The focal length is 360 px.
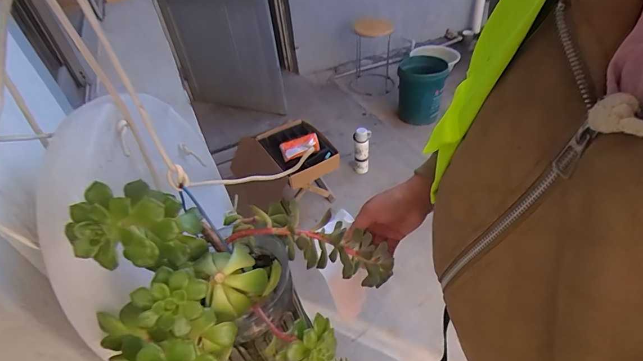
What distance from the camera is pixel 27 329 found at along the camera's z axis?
191 millimetres

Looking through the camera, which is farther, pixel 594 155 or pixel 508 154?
pixel 508 154

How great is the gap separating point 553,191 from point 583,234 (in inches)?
1.41

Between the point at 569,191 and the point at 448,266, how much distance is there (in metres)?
0.129

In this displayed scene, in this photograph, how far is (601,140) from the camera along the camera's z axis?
0.176 meters

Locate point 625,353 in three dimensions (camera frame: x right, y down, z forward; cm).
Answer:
(13.9, 7.9, 16.5)

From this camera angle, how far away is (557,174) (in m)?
0.206

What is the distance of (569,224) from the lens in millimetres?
197

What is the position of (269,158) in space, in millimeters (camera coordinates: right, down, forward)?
(-286, -121, 1992)

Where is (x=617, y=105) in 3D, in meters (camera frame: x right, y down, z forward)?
(0.131, -0.033, 0.160)

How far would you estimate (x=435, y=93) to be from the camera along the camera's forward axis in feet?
7.919

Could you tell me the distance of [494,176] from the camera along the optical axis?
24.9cm

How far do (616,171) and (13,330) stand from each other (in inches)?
11.85

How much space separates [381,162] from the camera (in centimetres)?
224.4

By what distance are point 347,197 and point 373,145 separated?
413mm

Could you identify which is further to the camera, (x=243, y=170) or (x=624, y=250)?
(x=243, y=170)

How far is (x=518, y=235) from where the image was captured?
23.9 centimetres

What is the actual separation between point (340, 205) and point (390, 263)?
173.5 centimetres

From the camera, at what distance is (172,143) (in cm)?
32.9

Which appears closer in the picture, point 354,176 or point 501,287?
point 501,287

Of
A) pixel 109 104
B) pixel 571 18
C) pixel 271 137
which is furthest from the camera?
pixel 271 137

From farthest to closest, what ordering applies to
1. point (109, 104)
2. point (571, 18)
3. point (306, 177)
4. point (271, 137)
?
1. point (271, 137)
2. point (306, 177)
3. point (109, 104)
4. point (571, 18)

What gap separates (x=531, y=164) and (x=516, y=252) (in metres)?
0.061
